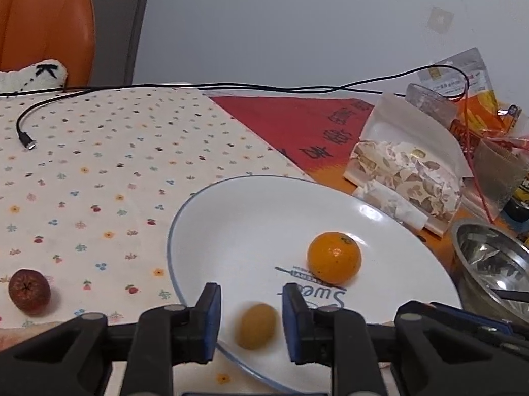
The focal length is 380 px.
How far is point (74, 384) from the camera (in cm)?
6.0
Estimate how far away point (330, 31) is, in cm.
91.1
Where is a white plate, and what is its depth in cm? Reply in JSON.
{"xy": [245, 233], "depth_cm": 28.4}
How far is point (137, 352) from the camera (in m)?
0.078
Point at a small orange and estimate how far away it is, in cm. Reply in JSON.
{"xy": [335, 258], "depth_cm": 25.8}
